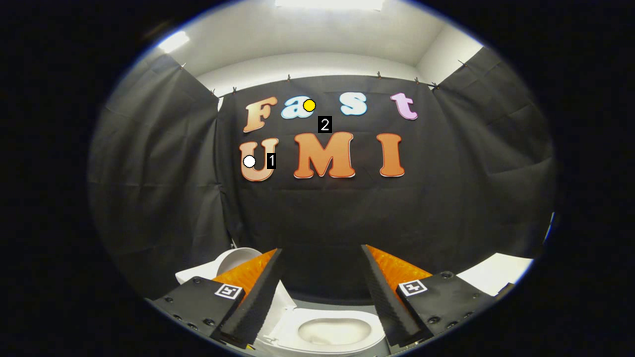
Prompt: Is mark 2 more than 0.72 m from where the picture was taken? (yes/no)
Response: Yes.

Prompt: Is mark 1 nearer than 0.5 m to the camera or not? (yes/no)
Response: No.

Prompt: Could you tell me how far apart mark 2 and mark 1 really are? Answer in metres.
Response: 0.646

